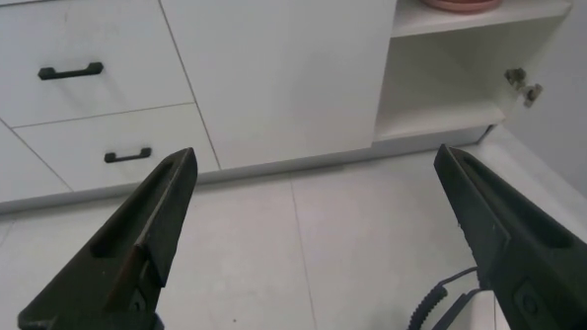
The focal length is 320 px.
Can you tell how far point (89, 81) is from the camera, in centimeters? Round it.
58 cm
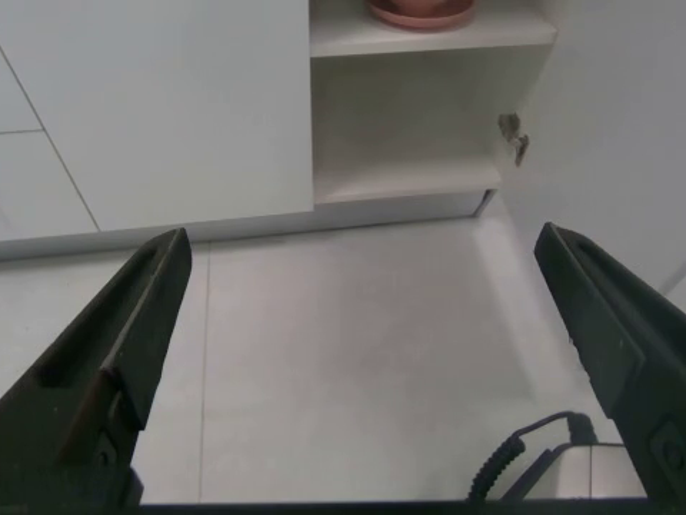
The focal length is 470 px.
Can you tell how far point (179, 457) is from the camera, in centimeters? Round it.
69 cm
